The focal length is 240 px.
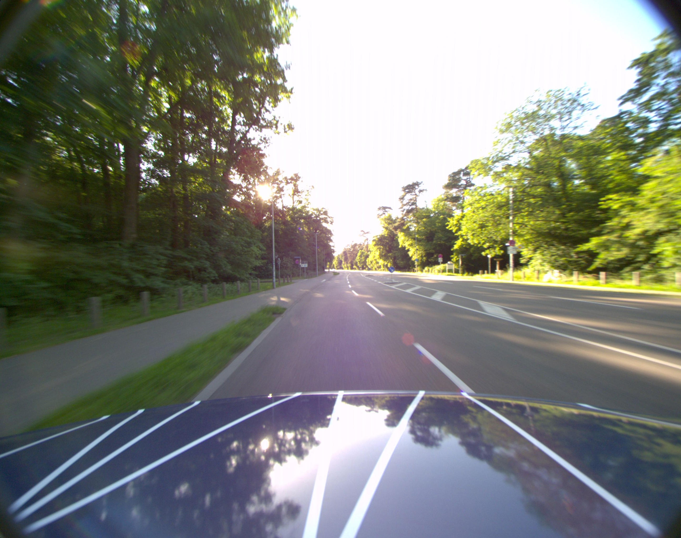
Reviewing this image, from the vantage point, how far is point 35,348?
5.17 meters

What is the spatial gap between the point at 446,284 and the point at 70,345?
68.9 feet

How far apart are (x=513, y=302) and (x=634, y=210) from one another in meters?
13.2

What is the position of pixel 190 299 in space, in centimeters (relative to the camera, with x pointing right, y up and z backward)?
(-733, -135, -1160)

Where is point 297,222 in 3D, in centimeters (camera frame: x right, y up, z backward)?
(-887, 995, -4824)

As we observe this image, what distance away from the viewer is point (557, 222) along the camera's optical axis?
21046 mm

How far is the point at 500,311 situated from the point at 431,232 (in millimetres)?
46029

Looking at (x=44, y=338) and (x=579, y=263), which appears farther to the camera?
(x=579, y=263)

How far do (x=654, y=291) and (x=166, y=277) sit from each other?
2428 centimetres

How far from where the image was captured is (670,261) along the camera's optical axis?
11.2m

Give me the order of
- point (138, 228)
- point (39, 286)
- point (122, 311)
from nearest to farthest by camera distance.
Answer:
point (39, 286) → point (122, 311) → point (138, 228)

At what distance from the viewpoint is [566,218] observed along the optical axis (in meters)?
21.5

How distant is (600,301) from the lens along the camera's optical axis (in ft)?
30.9

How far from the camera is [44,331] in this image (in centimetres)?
631

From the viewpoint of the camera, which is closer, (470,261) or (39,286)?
(39,286)

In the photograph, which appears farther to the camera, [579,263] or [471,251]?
[471,251]

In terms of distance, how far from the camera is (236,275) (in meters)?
16.5

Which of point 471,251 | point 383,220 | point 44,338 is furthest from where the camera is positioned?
point 383,220

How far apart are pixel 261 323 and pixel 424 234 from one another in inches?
1886

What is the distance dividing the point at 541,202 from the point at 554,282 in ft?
27.2

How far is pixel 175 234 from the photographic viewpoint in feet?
48.0

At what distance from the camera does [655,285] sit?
1336cm

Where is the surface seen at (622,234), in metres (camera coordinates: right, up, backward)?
(16.19, 2.11, -13.81)
